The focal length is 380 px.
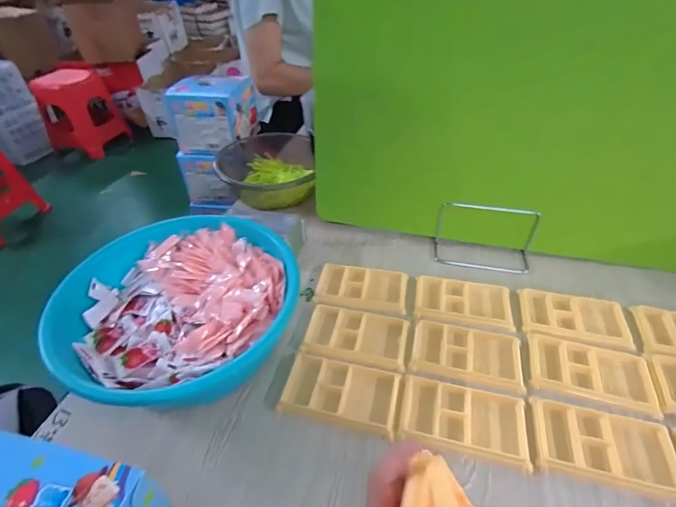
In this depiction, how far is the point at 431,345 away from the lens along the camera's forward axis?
501 millimetres

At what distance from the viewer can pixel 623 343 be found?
489 mm

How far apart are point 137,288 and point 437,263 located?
455 millimetres

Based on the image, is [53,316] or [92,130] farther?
[92,130]

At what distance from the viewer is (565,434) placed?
406 millimetres

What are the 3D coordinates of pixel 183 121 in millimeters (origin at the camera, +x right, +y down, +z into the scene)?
(-332, -285, 814)

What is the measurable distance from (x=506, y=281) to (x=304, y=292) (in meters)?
0.315

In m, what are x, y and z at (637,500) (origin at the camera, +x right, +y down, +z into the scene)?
(0.289, 0.239, 0.360)

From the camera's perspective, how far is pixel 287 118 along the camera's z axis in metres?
1.199

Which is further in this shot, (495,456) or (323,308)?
(323,308)

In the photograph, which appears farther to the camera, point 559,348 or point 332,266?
point 332,266

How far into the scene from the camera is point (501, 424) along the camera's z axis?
1.366 feet

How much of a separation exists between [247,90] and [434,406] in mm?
784

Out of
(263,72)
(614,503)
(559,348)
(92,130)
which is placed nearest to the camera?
(614,503)

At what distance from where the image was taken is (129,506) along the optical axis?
0.861ft

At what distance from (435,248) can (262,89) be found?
70.2 centimetres

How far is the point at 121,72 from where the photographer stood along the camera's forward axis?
2.098 m

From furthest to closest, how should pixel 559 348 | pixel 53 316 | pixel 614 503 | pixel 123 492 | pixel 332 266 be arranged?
pixel 332 266
pixel 559 348
pixel 53 316
pixel 614 503
pixel 123 492

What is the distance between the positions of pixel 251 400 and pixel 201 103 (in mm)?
631

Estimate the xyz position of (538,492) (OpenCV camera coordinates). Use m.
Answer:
(0.199, 0.236, 0.370)

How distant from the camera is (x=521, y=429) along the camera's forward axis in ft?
1.350

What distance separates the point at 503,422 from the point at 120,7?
246.2 cm

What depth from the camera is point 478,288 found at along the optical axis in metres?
0.572
